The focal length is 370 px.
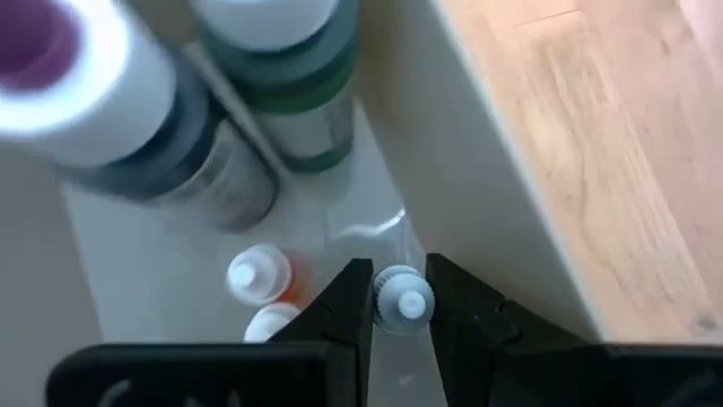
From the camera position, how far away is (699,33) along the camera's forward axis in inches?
6.58

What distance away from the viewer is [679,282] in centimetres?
14.9

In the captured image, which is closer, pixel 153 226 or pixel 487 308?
pixel 487 308

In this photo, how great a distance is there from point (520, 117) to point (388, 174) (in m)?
0.063

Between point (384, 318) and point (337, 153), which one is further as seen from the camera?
point (337, 153)

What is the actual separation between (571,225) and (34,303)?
211mm

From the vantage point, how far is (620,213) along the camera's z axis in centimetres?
15.2

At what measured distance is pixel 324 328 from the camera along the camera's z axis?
0.063m

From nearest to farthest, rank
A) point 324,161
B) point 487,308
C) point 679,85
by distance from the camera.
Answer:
point 487,308, point 324,161, point 679,85

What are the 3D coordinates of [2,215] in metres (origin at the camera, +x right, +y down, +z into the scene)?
(-0.139, 0.004, 0.140)

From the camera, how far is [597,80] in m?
0.161

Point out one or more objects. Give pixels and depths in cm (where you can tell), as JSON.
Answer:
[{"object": "jars", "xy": [124, 102]}, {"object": "tiny white-capped dropper bottle", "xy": [402, 304], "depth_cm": 8.5}]

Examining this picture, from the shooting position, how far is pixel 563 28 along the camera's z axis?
16.5 centimetres

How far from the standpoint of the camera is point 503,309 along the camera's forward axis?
0.226 ft

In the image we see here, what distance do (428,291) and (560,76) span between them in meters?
0.127

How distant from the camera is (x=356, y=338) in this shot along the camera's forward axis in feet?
0.202

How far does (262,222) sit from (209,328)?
0.145 ft

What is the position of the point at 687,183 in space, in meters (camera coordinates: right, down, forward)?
(0.139, -0.009, 0.156)
